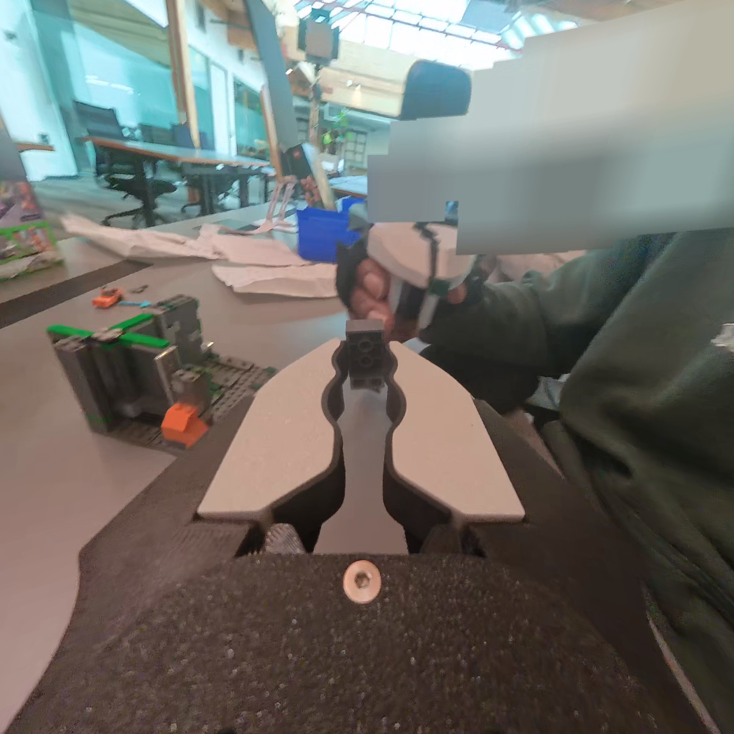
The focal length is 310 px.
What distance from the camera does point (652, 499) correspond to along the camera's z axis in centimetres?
21.6

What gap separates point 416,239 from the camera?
0.491 feet

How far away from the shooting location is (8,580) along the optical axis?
0.504ft

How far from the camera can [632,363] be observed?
262mm

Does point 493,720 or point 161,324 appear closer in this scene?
point 493,720

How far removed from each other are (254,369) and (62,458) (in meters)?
0.158

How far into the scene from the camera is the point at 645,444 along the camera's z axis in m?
0.245

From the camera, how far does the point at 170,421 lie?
0.708 feet

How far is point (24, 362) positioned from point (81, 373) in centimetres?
14.9

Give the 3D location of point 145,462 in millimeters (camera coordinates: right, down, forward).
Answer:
(-157, 67, 220)

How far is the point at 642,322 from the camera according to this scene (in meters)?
0.263

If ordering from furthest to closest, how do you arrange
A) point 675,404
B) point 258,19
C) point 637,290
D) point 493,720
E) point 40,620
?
point 258,19 → point 637,290 → point 675,404 → point 40,620 → point 493,720

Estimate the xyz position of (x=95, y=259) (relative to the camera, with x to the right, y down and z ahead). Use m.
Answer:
(-0.454, -0.181, 0.520)

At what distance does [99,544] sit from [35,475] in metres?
0.075

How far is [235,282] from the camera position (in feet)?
1.734

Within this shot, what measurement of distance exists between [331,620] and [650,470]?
28.7 centimetres

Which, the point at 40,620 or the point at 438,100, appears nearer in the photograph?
the point at 40,620

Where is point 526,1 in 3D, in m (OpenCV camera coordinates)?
(1.751, -4.029, 3.415)

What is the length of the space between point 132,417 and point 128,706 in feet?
0.841

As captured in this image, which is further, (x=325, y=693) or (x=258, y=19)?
(x=258, y=19)

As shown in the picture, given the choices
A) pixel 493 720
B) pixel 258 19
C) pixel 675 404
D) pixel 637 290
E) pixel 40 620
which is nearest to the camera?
pixel 493 720

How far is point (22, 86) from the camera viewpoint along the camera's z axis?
4002 millimetres

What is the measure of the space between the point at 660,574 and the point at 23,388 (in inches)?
19.35
